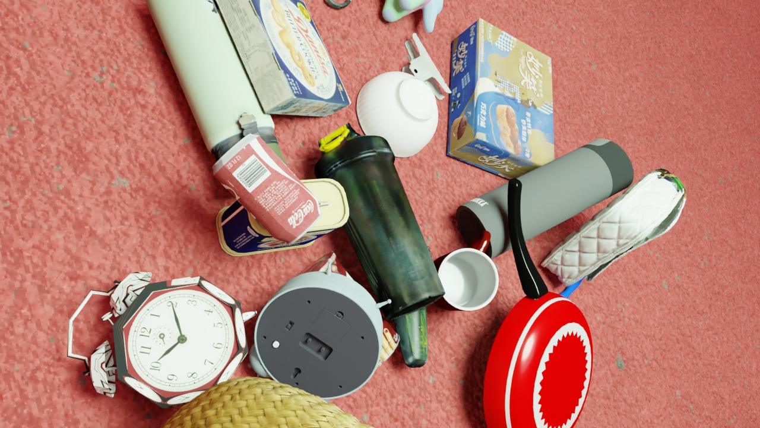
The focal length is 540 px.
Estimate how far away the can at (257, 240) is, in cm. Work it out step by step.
Edges: (218, 241), (346, 200)
Actual size parallel to the image plane ≈ 14.2 cm
Size in pixels = √((346 − 218)² + (241 − 200)²) = 134 px
Depth = focal length × actual size ÷ size in pixels = 540 × 14.2 ÷ 134 = 57.2 cm
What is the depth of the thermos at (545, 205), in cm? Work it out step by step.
Edges: (461, 237), (627, 155)
Actual size parallel to the image plane ≈ 25.6 cm
Size in pixels = √((627 − 461)² + (237 − 155)²) = 185 px
Depth = focal length × actual size ÷ size in pixels = 540 × 25.6 ÷ 185 = 74.7 cm
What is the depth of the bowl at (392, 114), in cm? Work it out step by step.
Edges: (397, 71), (397, 157)
Actual size parallel to the image plane ≈ 11.5 cm
Size in pixels = 157 − 71 = 86 px
Depth = focal length × actual size ÷ size in pixels = 540 × 11.5 ÷ 86 = 72.2 cm
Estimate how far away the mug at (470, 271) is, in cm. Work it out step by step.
Edges: (481, 231), (481, 308)
Actual size parallel to the image plane ≈ 9.5 cm
Size in pixels = 308 − 231 = 77 px
Depth = focal length × actual size ÷ size in pixels = 540 × 9.5 ÷ 77 = 66.6 cm
